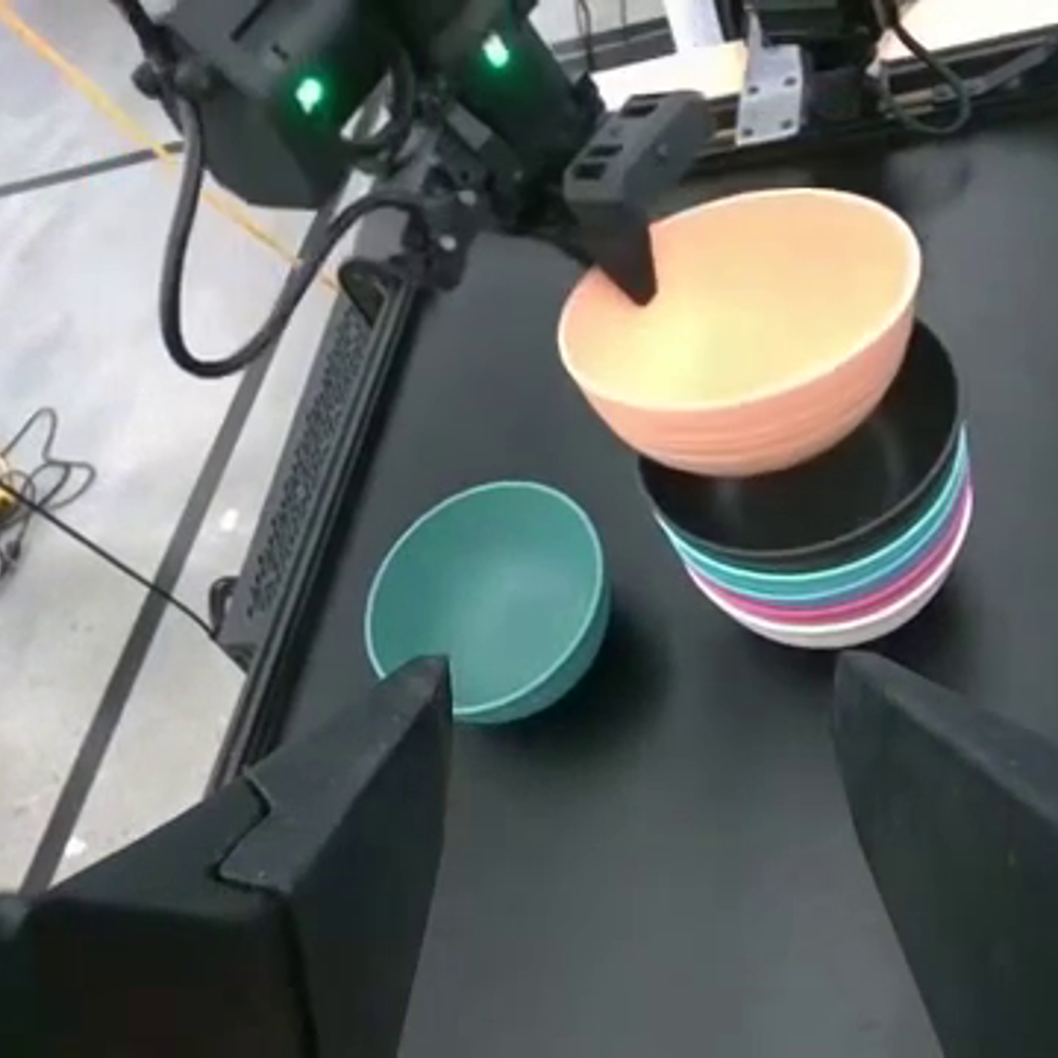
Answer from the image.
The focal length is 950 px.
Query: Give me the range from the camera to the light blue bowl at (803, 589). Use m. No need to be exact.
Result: 0.42
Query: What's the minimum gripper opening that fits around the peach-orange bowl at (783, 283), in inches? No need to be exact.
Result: 6
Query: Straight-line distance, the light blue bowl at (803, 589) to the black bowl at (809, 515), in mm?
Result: 37
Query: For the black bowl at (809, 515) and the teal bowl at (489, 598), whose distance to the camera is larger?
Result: teal bowl
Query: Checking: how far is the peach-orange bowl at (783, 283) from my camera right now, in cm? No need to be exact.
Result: 43
